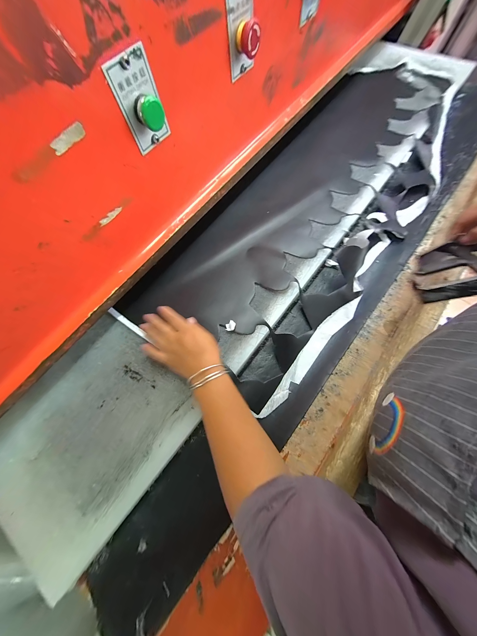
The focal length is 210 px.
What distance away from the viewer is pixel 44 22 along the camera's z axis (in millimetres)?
181

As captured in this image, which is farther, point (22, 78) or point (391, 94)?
point (391, 94)

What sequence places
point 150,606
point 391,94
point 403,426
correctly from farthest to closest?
1. point 391,94
2. point 150,606
3. point 403,426

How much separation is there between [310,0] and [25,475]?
95.1 centimetres

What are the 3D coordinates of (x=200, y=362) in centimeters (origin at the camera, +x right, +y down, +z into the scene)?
(-6.1, 7.2, 34.1)

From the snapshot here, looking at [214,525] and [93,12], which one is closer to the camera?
[93,12]

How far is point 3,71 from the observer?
181mm

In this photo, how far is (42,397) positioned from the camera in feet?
1.27

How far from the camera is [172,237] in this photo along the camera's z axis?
420 mm

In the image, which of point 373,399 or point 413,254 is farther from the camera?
point 413,254

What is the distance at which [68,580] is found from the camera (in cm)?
30.7

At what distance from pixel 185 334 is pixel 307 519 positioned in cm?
27.8

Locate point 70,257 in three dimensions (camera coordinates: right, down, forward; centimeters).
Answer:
(-24.7, -8.9, 30.9)

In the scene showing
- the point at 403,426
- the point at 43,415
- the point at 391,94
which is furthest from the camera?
the point at 391,94

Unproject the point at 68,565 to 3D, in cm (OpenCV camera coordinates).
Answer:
(-25.2, 36.6, 31.0)

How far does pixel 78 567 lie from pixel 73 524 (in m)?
0.07

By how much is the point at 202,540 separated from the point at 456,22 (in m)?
2.65

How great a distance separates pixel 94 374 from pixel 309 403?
406 millimetres

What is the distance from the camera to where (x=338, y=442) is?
338 millimetres

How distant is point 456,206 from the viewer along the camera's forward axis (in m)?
0.50

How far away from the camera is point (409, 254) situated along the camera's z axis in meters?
0.47

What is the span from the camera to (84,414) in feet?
1.22

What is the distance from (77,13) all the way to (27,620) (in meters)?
0.82
